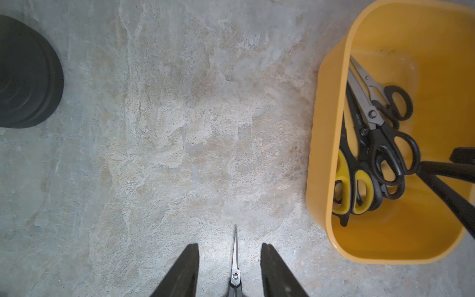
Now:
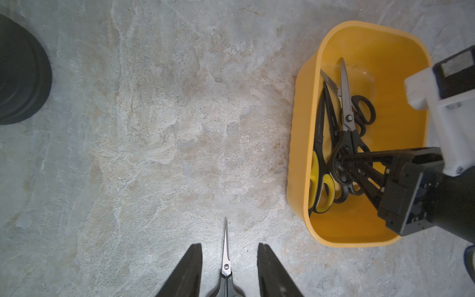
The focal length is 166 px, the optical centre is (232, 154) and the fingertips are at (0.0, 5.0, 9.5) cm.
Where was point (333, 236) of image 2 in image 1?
[356, 249]
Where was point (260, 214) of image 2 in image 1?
[273, 223]
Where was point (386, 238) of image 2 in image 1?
[421, 256]
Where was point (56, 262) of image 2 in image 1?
[71, 261]
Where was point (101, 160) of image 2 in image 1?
[110, 164]
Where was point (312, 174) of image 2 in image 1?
[339, 175]
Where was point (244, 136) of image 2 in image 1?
[256, 139]
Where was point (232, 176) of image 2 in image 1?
[243, 182]
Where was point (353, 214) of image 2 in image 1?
[384, 224]
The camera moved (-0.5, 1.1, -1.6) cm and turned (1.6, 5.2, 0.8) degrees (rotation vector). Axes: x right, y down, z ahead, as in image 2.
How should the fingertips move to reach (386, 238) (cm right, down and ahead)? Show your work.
In image 1: (421, 256)
Lens distortion: small, but non-square pixels can throw off triangulation
Depth by eye ≈ 20.3 cm
Right of the camera ≈ 18.9 cm
Down from the camera ≈ 9.7 cm
From the fingertips = (right, down, depth) − fingertips = (18.9, 9.7, 20.3) − (0.0, 5.0, 9.5) = (18.9, 4.7, 10.8) cm
Between the fingers? no
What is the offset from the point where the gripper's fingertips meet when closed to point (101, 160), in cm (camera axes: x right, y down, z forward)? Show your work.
In image 1: (110, 164)
Lens distortion: small
Corrected for the turn = (110, 164) rotated by (-1.6, -5.2, -0.8) degrees = (85, 172)
Shift in x = 85 − 101 = -16 px
Pixels from centre = 85 − 232 = -147 px
Depth = (focal length × move right − pixels from centre × move ahead) ÷ shift = (166 × (-0.5) − (-147) × (-1.6)) ÷ (-16) = (-83 − 235.2) ÷ (-16) = -318.2 ÷ (-16) = 19.9 cm
Right of the camera = (x − centre x) × depth ÷ focal length = (101 − 232) × 19.9 ÷ 166 = -15.7 cm
Down from the camera = (y − centre y) × depth ÷ focal length = (160 − 154) × 19.9 ÷ 166 = 0.7 cm
From the fingertips = (right, down, depth) − fingertips = (-15.7, 0.7, 19.9) − (0.0, 5.0, 9.5) = (-15.7, -4.3, 10.4) cm
Between the fingers? no
